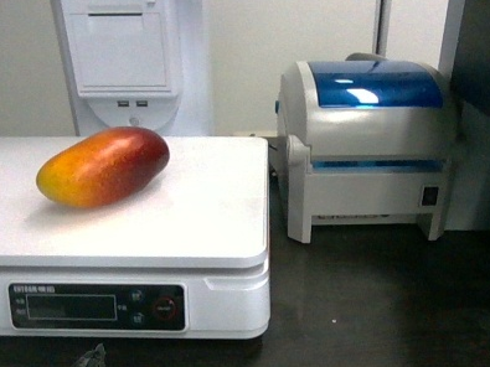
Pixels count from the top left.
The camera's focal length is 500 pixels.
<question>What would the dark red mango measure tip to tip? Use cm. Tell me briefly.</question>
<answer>around 11.7 centimeters</answer>
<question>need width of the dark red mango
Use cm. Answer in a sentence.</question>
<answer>I'd estimate 5.7 centimeters.</answer>
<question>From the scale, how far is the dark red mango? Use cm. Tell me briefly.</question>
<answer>approx 9.4 centimeters</answer>
